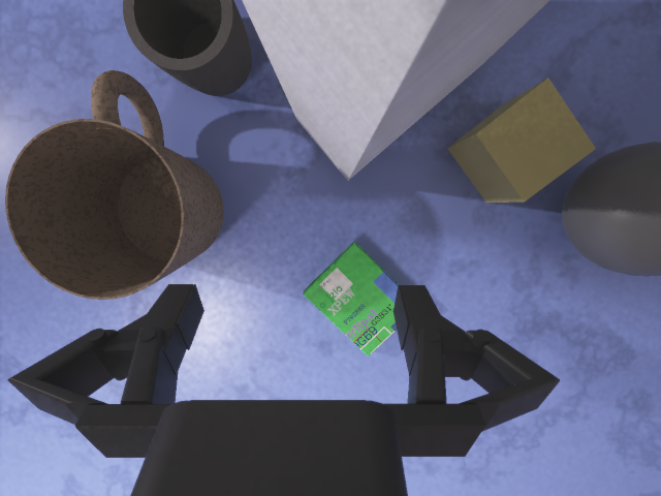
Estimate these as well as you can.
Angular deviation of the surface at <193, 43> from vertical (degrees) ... 90
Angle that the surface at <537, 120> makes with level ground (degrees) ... 0
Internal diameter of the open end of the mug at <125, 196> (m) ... 0.074
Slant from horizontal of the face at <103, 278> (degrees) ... 86
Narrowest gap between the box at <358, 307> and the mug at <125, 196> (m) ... 0.063
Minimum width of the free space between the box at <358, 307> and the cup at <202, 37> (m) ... 0.111
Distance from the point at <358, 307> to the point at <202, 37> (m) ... 0.179
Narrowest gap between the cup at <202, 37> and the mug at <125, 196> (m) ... 0.012
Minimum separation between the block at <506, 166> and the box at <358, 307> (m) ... 0.073
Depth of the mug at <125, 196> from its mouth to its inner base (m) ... 0.063
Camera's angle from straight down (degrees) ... 8
